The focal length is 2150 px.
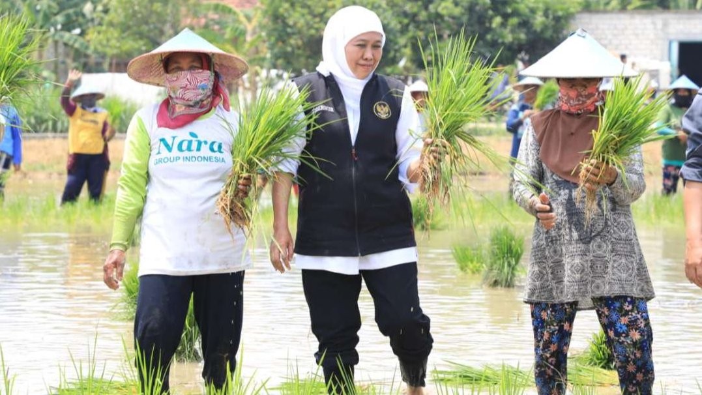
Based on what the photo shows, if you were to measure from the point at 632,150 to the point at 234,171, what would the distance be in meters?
1.67

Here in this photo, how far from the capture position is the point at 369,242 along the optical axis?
9154mm

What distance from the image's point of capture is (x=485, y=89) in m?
8.73

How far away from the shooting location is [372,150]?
30.0 ft

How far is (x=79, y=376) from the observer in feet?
26.8

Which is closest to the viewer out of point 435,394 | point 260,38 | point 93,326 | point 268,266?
point 435,394

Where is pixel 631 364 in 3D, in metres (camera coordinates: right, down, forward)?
(1.16, 0.69, 8.89)

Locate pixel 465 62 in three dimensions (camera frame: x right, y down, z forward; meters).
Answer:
(0.47, -0.56, 8.85)

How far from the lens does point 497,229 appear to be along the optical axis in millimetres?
16694

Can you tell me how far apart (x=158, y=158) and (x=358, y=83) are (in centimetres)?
94

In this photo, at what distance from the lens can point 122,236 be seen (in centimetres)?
894

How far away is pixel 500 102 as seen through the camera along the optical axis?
27.4 ft

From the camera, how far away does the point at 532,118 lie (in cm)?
948

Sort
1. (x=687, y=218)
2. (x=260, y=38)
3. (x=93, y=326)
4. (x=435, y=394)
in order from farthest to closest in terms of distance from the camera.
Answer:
(x=260, y=38) → (x=93, y=326) → (x=435, y=394) → (x=687, y=218)

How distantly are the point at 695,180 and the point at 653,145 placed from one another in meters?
31.7

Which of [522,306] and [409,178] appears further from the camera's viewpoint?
[522,306]

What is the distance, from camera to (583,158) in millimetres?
9073

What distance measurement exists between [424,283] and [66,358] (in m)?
5.68

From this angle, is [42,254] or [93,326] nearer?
[93,326]

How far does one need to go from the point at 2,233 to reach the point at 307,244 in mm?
13254

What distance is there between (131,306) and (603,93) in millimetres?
3749

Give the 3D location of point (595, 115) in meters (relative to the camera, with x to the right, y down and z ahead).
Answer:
(1.04, -0.35, 9.13)

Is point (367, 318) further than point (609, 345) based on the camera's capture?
Yes
